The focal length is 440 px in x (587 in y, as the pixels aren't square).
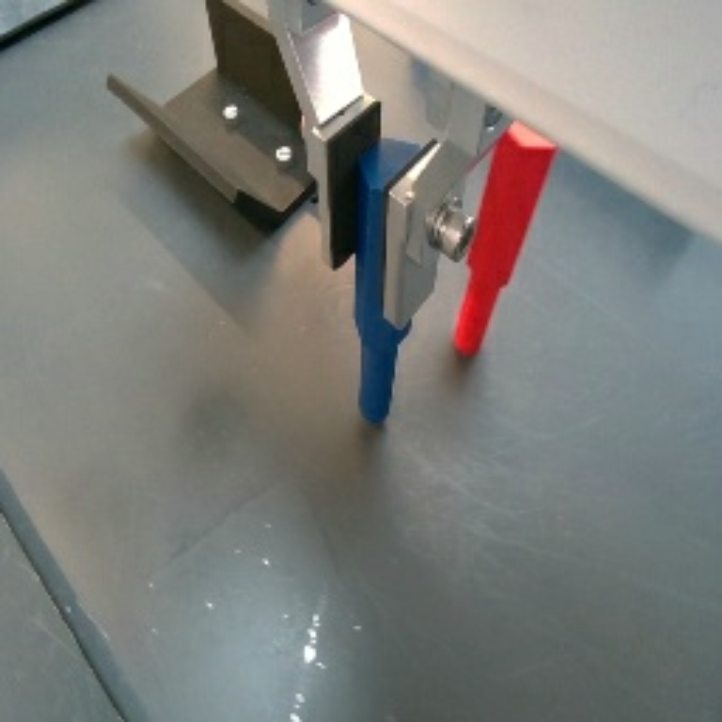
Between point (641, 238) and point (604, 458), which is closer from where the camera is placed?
point (604, 458)

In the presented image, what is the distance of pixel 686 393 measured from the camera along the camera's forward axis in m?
0.223

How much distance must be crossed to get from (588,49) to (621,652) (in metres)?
0.183

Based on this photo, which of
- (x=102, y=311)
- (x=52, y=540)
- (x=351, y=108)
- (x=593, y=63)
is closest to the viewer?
(x=593, y=63)

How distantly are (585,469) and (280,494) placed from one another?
0.143 m

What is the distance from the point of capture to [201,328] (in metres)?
0.237

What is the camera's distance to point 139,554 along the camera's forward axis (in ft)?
0.620

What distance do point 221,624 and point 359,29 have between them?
0.342 m

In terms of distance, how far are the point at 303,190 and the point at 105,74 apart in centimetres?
18.8

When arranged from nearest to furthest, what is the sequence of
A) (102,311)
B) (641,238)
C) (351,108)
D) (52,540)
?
(351,108) < (52,540) < (102,311) < (641,238)

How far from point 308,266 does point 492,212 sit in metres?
0.116

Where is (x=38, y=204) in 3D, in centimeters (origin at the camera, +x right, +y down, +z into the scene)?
(-19.9, -7.4, 27.5)

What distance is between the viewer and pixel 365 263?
0.486 feet

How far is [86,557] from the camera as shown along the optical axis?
188 millimetres

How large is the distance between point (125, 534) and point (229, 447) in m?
0.052

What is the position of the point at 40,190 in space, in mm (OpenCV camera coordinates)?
(-201, -82, 280)

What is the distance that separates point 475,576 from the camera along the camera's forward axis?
18.7 centimetres

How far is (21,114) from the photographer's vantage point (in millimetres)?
311

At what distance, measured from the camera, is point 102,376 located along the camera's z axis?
22.4cm

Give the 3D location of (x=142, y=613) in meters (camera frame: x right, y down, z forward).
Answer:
(-0.087, 0.078, 0.179)

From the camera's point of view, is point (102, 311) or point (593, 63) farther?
point (102, 311)

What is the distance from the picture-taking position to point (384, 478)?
204 mm

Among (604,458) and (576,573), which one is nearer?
(576,573)
